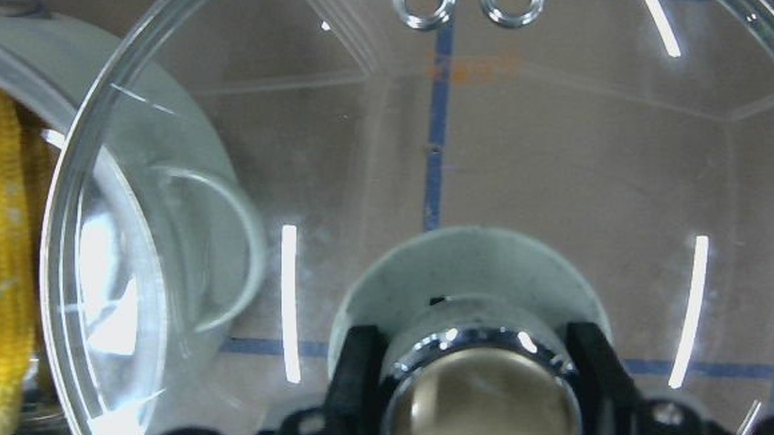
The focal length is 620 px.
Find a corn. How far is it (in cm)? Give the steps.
Pixel: (15, 247)
Edges: (16, 111), (16, 426)
Apparent size = 426 − 111 = 315 px
Real size ≈ 16.2 cm
Distance = focal length × real size ÷ apparent size = 620 × 16.2 ÷ 315 = 31.9 cm
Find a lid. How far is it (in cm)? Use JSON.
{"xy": [415, 55], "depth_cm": 36.8}
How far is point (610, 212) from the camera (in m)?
0.39
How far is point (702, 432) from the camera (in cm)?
10.5
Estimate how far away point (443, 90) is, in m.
0.38
